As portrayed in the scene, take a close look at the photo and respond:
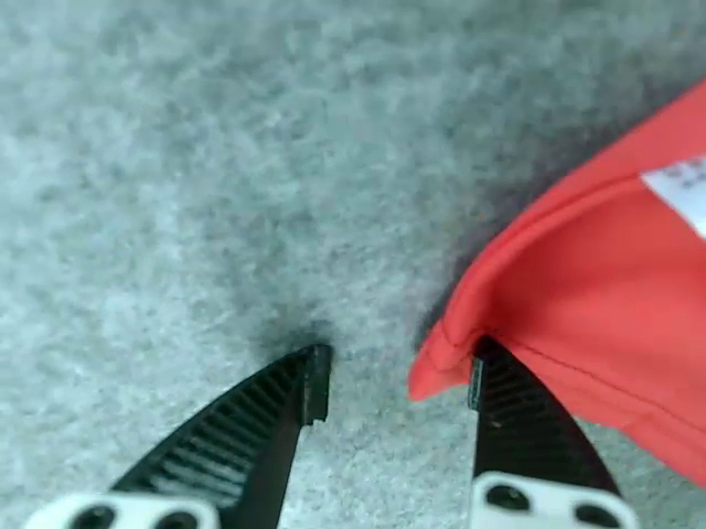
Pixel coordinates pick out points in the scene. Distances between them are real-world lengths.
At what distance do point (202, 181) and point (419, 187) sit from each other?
3.9 cm

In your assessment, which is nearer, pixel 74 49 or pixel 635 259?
pixel 74 49

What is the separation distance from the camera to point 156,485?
8.0cm

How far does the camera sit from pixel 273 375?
10.6cm

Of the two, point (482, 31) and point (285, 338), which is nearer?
point (482, 31)

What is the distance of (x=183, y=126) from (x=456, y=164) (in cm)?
4.7

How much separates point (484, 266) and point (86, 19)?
79mm

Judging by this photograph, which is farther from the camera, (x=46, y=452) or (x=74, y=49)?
(x=46, y=452)

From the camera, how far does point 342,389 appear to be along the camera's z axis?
0.398 ft

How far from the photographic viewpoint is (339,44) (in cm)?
7.7

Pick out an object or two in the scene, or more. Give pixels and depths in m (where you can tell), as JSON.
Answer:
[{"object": "grey worktop", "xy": [221, 166], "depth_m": 0.085}, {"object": "red shirt", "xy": [596, 285], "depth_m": 0.111}, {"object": "white label", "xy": [684, 187]}]

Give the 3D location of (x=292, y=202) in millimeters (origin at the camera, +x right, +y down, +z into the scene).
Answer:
(-11, -11, 91)

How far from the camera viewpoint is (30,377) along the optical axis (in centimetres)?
10.7

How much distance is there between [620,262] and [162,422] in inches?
4.34

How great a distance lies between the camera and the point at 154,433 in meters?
0.122

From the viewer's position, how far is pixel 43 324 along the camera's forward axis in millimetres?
99

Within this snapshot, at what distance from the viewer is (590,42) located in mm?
82

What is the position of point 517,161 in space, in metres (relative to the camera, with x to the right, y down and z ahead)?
(0.031, -0.019, 0.092)
